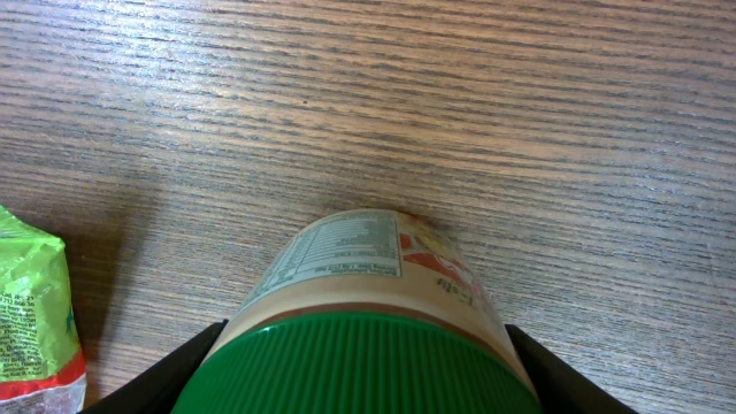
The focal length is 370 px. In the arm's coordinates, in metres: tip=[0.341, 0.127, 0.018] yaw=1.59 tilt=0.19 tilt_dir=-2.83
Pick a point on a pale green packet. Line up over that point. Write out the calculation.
Pale green packet: at (39, 339)
Where the gripper would land: (369, 288)
Gap right in the picture ≈ -0.103 m
Gap up in the picture ≈ -0.013 m
Picture right, in the arm's axes = (cos(yaw), sin(yaw)) = (cos(1.59), sin(1.59)) = (-0.019, 1.000)
Picture up, in the arm's axes = (-sin(yaw), cos(yaw)) = (-1.000, -0.019)
Move = gap right × picture right + gap up × picture up = -0.103 × (-0.019, 1.000) + (-0.013) × (-1.000, -0.019) = (0.015, -0.103) m
Goal = tip + move = (0.341, 0.127) + (0.015, -0.103) = (0.356, 0.024) m
Length of the move = √(0.015² + (-0.103)²) = 0.104 m
Lined up before moving (within 0.02 m)? 0.104 ≥ 0.02, so no
